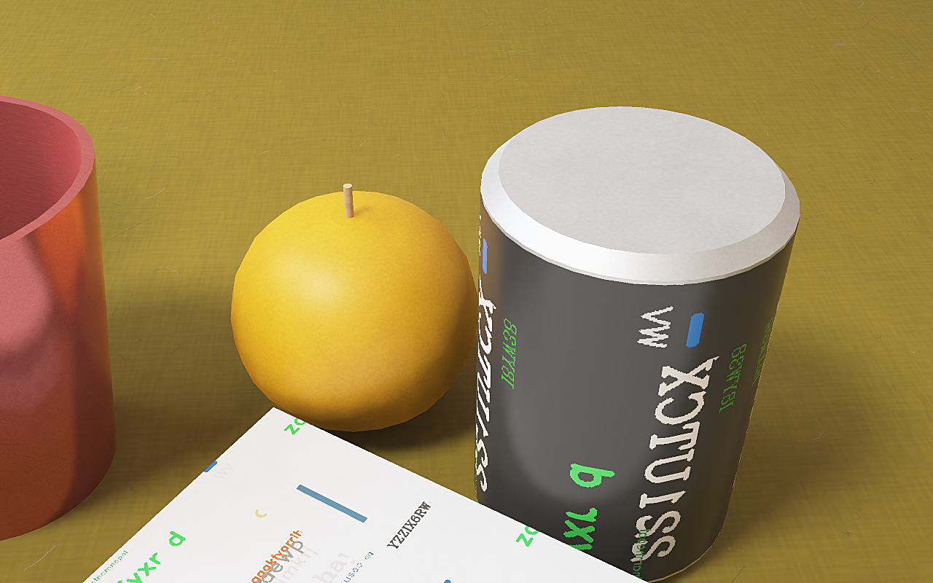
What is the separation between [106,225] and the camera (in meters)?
0.416

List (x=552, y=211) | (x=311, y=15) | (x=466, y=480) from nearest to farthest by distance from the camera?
(x=552, y=211) → (x=466, y=480) → (x=311, y=15)

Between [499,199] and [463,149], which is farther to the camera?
[463,149]

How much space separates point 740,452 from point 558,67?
31.3 centimetres

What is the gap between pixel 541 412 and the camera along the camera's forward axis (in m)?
0.245

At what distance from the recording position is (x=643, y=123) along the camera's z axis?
25.8cm

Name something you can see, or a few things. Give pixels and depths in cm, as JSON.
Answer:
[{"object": "can", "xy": [625, 328], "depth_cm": 22.0}]

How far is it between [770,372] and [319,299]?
161 millimetres

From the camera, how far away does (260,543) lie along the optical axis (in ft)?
0.836

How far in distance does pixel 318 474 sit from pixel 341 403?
2.4cm

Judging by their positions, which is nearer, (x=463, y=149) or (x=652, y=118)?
(x=652, y=118)

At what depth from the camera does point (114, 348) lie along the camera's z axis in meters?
0.355

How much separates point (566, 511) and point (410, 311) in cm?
6.9

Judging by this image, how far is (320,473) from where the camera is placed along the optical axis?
0.274 m

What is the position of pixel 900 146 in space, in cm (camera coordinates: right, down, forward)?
(20.0, -6.7, 47.4)

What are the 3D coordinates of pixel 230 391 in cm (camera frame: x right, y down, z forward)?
(-7.8, 3.3, 33.9)

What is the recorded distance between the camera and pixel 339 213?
29.7cm

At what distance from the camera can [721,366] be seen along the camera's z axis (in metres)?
0.232
